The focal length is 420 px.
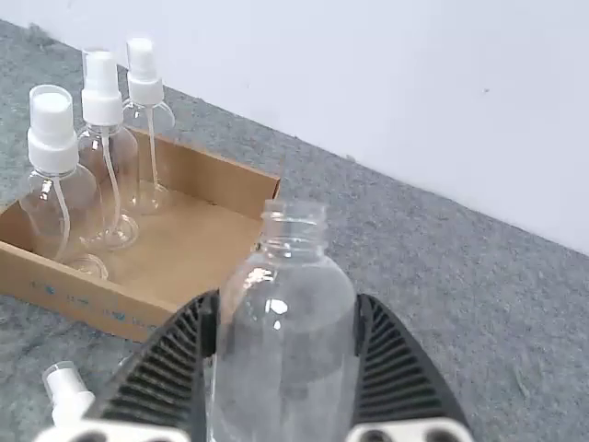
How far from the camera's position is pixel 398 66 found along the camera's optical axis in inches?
17.43

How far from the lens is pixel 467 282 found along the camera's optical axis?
1.389 ft

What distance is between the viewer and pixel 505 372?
1.181 ft

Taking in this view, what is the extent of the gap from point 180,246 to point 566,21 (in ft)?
1.336

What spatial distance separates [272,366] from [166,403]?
0.120 ft

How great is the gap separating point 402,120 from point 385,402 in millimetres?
442

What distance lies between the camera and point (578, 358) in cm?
38.2

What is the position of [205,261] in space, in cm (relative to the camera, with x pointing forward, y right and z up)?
(35.3, -7.2, -3.5)

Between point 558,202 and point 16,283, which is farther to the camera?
point 558,202

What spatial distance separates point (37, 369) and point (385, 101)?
411 mm

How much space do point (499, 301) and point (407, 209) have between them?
5.33 inches

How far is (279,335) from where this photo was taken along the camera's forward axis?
0.372 feet

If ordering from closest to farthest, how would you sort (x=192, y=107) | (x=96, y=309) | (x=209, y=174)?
1. (x=96, y=309)
2. (x=209, y=174)
3. (x=192, y=107)

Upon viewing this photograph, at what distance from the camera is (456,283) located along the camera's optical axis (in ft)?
1.375

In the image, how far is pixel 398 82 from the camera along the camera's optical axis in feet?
1.492

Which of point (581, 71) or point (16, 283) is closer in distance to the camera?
point (16, 283)

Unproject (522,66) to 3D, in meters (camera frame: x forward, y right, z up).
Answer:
(0.422, 0.234, 0.155)

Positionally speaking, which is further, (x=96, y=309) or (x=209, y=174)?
(x=209, y=174)

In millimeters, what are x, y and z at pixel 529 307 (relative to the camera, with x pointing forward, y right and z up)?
(417, 238, -87)

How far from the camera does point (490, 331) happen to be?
386 millimetres

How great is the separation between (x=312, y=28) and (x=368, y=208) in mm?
202

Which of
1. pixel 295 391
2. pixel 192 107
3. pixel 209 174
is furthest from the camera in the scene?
pixel 192 107

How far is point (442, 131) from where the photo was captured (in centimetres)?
48.4
